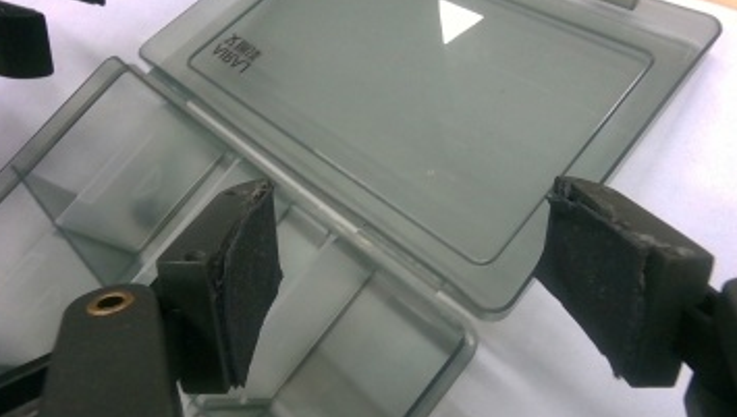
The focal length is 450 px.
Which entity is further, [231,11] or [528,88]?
[231,11]

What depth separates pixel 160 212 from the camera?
8.12 inches

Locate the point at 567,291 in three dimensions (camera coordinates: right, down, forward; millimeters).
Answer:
(39, 16, 88)

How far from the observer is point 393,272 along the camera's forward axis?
168mm

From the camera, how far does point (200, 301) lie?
0.233 feet

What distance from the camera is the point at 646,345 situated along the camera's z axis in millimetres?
67

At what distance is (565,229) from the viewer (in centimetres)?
8.5

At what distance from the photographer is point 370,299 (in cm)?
16.7

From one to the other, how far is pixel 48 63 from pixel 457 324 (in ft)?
0.559

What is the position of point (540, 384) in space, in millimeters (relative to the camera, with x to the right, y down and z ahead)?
(55, 56, 141)

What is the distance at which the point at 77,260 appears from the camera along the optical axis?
0.614 feet

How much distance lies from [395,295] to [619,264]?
0.101m

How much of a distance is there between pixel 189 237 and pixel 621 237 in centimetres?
7.1

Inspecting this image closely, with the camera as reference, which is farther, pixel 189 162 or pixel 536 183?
pixel 189 162

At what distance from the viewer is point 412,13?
215 mm

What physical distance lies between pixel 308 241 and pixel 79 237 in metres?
0.091

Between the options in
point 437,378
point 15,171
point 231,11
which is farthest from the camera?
point 231,11

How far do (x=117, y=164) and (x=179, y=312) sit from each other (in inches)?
5.14

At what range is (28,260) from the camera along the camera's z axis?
17.1 centimetres

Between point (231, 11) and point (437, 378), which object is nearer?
point (437, 378)

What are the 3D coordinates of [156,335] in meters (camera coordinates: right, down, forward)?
(-0.030, 0.018, 0.064)

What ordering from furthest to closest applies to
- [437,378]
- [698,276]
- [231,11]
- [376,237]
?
[231,11] > [376,237] > [437,378] > [698,276]

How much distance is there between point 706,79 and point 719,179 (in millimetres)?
40
